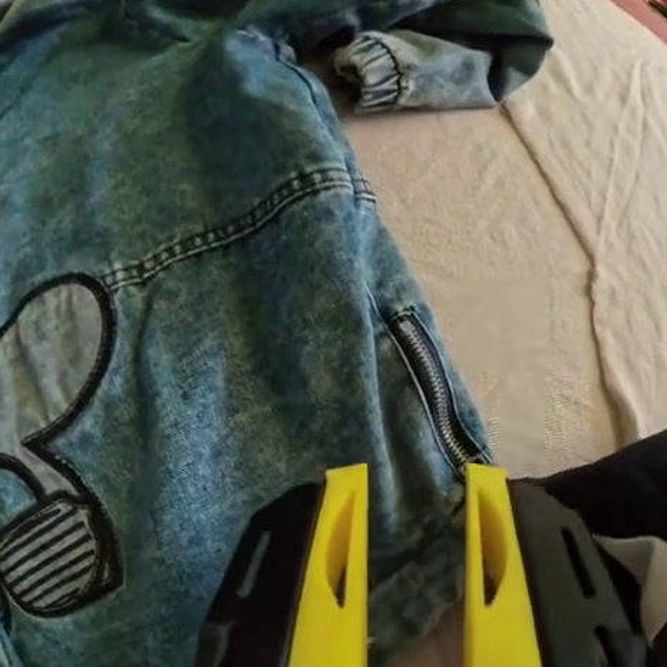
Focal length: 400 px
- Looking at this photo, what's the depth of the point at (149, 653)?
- I'd estimate 17.3 cm.
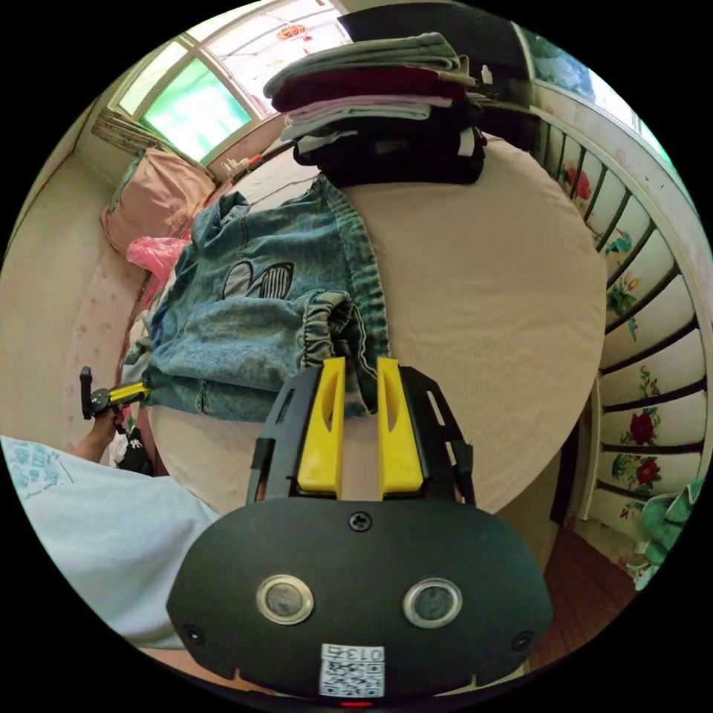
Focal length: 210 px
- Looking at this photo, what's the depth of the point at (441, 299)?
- I'd estimate 24.3 cm.
